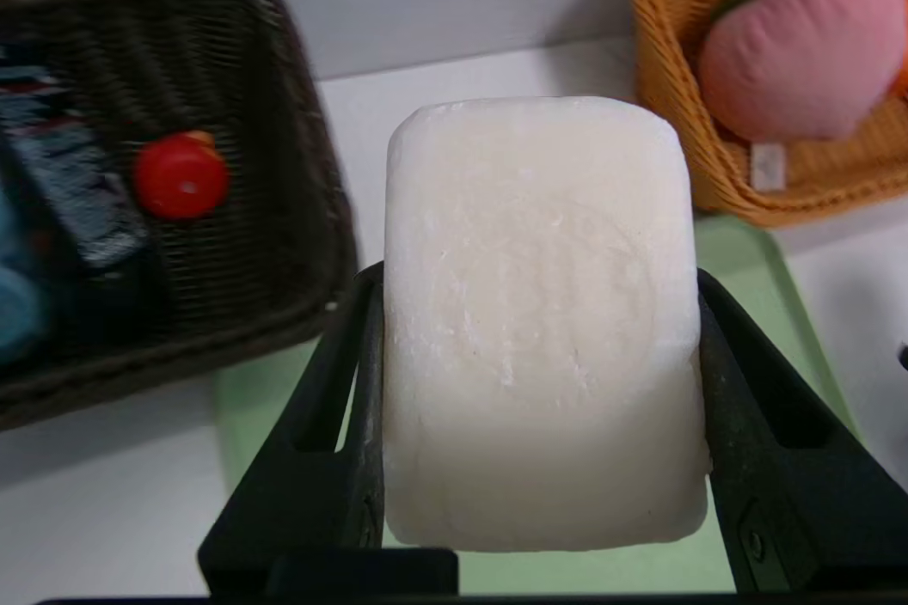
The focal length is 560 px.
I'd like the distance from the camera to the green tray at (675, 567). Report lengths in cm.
33.0cm.
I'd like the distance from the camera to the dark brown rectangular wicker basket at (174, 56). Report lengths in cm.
30.6cm.
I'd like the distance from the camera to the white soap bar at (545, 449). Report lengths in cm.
8.9cm.
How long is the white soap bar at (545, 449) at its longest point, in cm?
7.9cm.
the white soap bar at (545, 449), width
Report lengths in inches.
2.1in.
